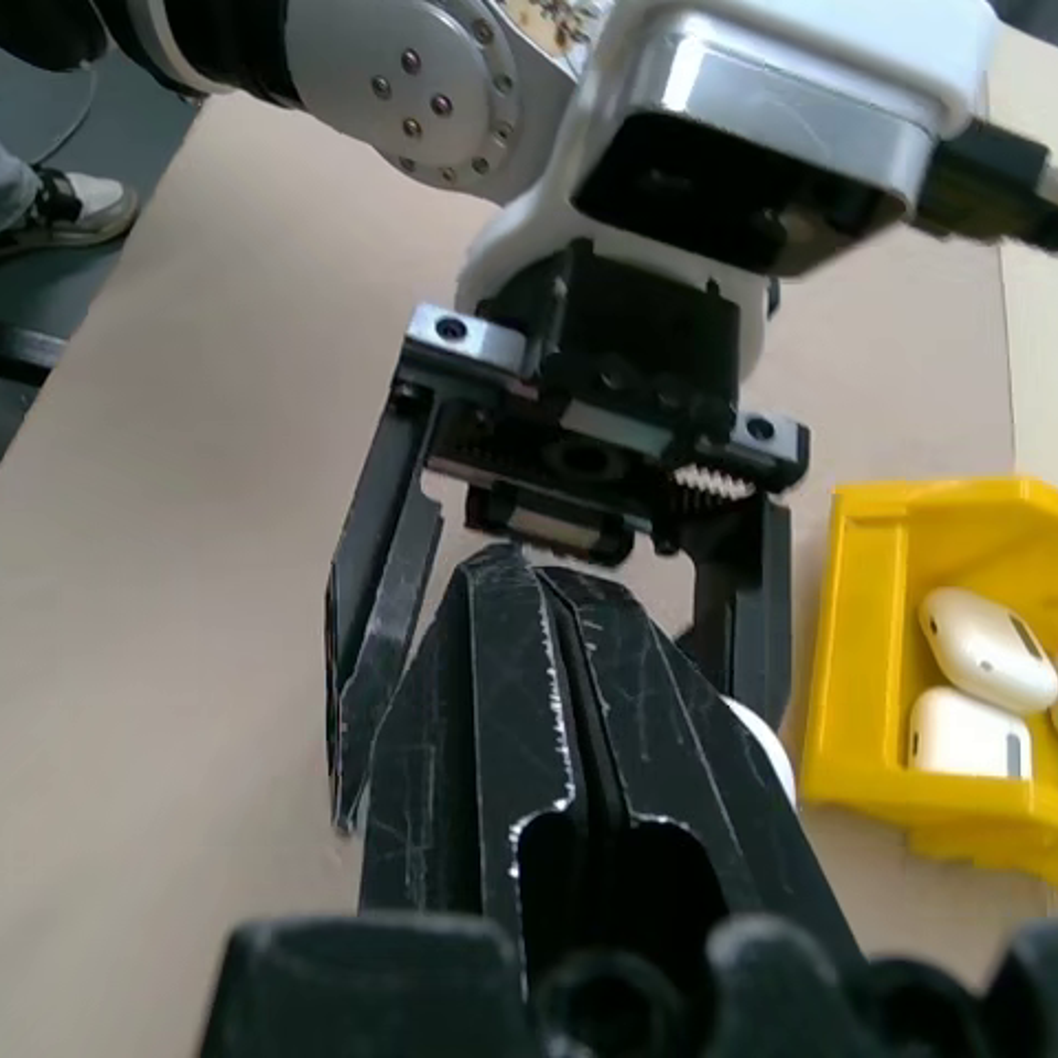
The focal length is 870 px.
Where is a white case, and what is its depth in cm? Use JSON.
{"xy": [990, 655], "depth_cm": 30.3}
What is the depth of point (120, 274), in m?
0.313
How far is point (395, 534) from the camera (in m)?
0.138
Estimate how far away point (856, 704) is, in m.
0.288
